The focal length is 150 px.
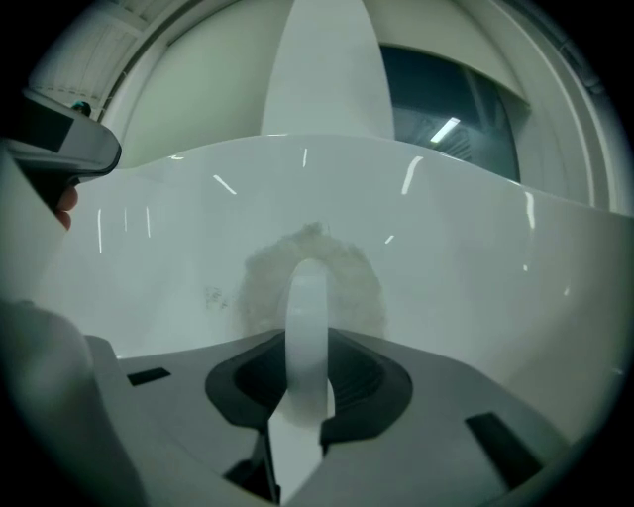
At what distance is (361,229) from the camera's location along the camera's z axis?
0.134 metres

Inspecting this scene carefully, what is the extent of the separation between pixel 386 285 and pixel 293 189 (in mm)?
127

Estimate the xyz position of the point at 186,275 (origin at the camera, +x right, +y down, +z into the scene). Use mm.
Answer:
(-146, 27, 136)

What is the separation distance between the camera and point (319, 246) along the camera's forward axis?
0.433ft

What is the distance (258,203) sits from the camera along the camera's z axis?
13.9 cm

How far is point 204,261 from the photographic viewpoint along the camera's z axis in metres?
0.137

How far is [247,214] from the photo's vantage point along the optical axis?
0.138 m

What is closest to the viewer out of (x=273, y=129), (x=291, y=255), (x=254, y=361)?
(x=254, y=361)

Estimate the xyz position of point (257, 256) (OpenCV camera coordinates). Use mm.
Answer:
(-56, 5, 135)

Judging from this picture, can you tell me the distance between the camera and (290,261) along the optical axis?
0.131 meters

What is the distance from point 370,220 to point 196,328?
0.722 ft

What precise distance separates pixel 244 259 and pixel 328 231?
0.084 m

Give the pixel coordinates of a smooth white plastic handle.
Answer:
[307, 318]

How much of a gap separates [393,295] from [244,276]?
0.471 feet

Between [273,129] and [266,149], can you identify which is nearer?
[266,149]

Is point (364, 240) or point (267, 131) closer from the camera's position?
point (364, 240)

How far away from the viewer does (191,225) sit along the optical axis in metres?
0.139

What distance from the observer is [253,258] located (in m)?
0.135
